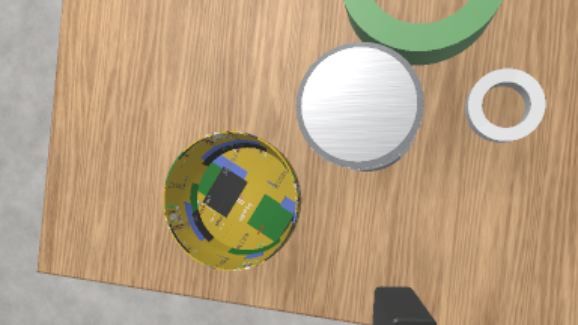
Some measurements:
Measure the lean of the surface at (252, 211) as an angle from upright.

~90°

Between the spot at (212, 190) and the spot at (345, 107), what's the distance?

~165 millimetres

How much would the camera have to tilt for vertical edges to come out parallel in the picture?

~79°

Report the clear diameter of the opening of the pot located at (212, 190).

~98 millimetres

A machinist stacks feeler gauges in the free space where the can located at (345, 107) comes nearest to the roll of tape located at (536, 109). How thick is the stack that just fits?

~34 millimetres

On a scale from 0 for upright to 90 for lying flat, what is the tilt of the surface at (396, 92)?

~90°

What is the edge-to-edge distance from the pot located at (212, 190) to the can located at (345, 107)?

~25 millimetres

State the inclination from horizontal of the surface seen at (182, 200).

~79°

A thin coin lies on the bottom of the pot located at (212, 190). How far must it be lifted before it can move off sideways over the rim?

~48 millimetres

